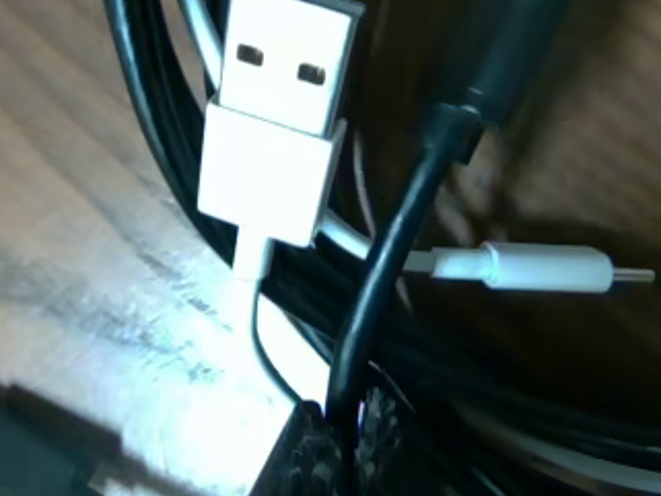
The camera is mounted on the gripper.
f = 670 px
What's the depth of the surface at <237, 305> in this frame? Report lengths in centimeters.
12.2 centimeters
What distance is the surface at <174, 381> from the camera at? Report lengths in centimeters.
12.7 centimeters
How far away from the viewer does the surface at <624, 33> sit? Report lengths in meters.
0.100 meters
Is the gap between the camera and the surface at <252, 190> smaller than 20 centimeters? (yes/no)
Yes
